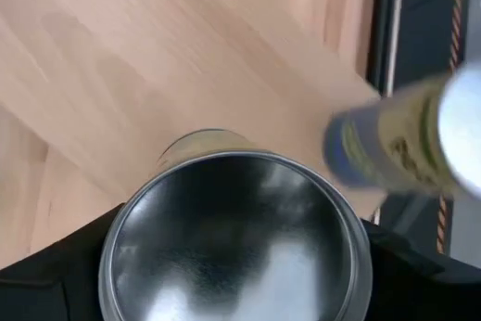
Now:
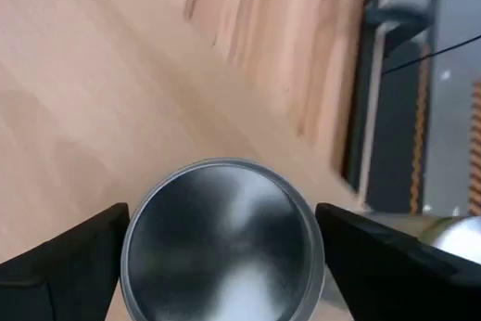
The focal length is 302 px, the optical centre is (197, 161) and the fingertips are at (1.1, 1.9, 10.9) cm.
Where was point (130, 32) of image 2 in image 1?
out of view
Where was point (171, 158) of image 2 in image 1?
[204, 68]
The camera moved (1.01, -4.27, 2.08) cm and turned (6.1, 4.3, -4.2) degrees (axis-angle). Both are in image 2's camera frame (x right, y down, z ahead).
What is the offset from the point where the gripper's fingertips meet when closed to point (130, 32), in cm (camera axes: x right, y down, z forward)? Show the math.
Match in image 1: out of view, so can't triangulate
Estimated depth: about 21.4 cm
Right of the camera: about -4.8 cm
Down from the camera: about -9.3 cm
From the fingertips = (right, down, depth) - fingertips = (-4.8, -9.3, 21.4) - (1.1, 1.9, 10.9) = (-5.9, -11.2, 10.5) cm
Would the fingertips close on that exact spot? no
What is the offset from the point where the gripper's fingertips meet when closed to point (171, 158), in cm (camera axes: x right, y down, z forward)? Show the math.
Match in image 1: (204, 68)
Lens distortion: small
With the camera's turn undone = (204, 68) rotated by (-6.1, -4.3, 4.2) degrees = (187, 102)
Shift in y = 102 - 158 = -56 px
Pixels from centre = 102 - 161 = -59 px
Depth = (focal length * move down - pixels from centre * move ahead) / shift = (302 * (-4.27) - (-59) * 2.08) / (-56) = (-1289.54 - (-122.72)) / (-56) = -1166.82 / (-56) = 20.8 cm
Right of the camera = (x - centre x) * depth / focal length = (171 - 197) * 20.8 / 302 = -1.8 cm
Down from the camera = (y - centre y) * depth / focal length = (158 - 161) * 20.8 / 302 = -0.2 cm
From the fingertips = (right, down, depth) - fingertips = (-1.8, -0.2, 20.8) - (1.1, 1.9, 10.9) = (-2.9, -2.1, 9.9) cm
Would the fingertips close on that exact spot? no
